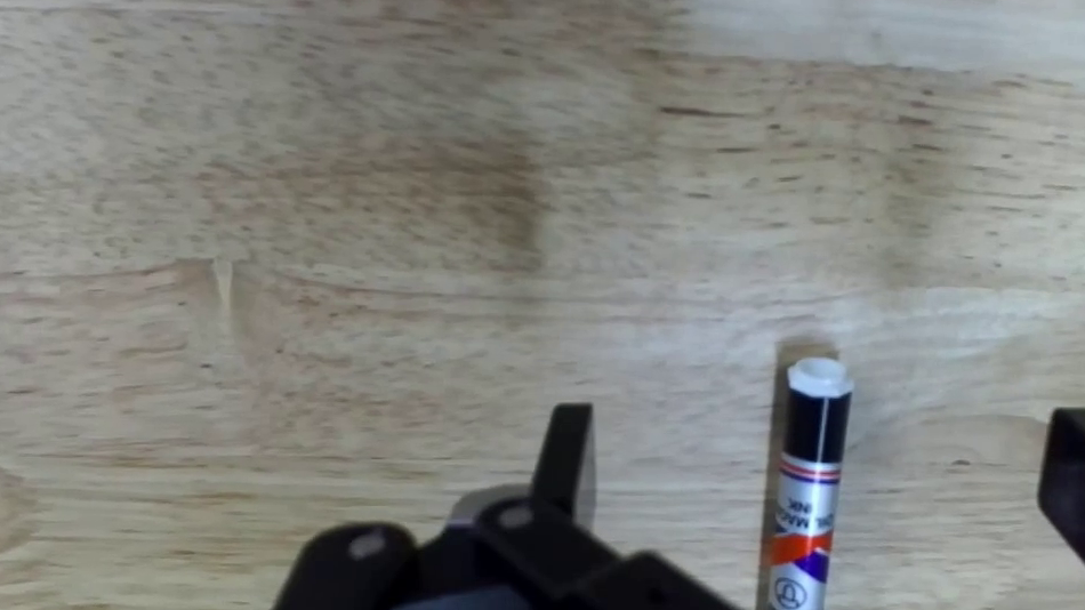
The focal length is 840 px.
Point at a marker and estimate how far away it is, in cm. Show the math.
Location: (817, 410)
Edges: (779, 490), (836, 495)
Size in the image = √((836 - 779)² + (495 - 490)²) = 57 px
Real size ≈ 1.4 cm
Distance from the camera = focal length × real size / size in the image = 840 × 1.4 / 57 = 20.6 cm
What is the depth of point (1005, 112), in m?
0.194
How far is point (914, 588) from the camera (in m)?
0.246
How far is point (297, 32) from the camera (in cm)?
17.4
